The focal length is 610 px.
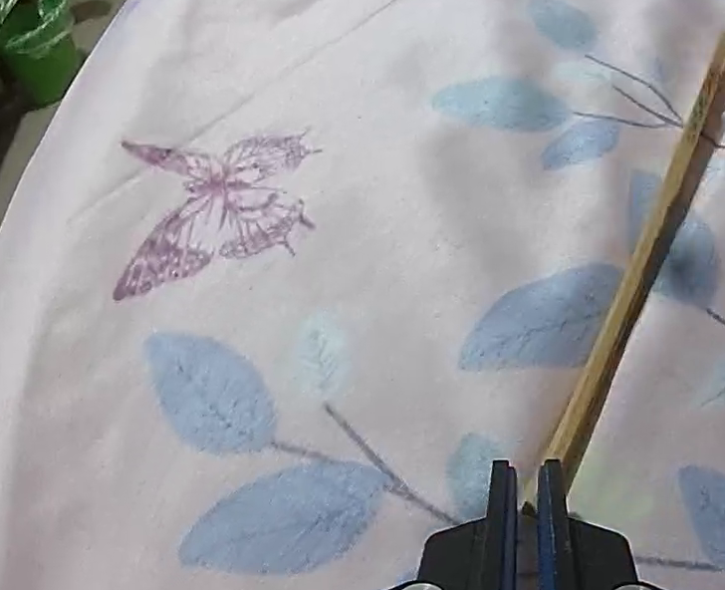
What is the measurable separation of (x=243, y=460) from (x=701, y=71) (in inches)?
8.46

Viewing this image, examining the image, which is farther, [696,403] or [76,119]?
[76,119]

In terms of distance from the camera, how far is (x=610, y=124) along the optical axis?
190 millimetres

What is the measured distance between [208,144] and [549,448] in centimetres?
14.6

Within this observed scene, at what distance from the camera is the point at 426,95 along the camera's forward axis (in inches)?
8.07

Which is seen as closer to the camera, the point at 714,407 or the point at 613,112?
the point at 714,407

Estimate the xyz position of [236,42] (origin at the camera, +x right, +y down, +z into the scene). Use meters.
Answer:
(-0.056, -0.102, 0.235)

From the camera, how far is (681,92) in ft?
0.647

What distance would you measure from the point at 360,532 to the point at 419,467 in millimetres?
20

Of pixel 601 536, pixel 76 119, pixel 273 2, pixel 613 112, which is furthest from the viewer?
pixel 273 2

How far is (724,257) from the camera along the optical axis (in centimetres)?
15.5

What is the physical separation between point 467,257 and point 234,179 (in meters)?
0.079

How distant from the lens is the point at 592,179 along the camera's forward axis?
0.176 m

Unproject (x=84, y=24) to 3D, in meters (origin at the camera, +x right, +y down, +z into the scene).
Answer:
(-1.026, -0.917, 1.839)

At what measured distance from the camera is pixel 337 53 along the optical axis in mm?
224

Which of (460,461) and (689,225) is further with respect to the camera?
(689,225)

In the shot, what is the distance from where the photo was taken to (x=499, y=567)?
8.6 cm

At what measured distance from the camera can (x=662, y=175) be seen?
0.574 feet

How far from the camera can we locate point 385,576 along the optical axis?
0.398 ft

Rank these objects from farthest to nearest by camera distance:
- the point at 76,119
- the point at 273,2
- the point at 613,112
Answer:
the point at 273,2
the point at 76,119
the point at 613,112

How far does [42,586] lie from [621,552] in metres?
0.132

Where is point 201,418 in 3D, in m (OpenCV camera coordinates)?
(-0.041, 0.029, 0.147)

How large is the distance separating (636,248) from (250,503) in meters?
0.123
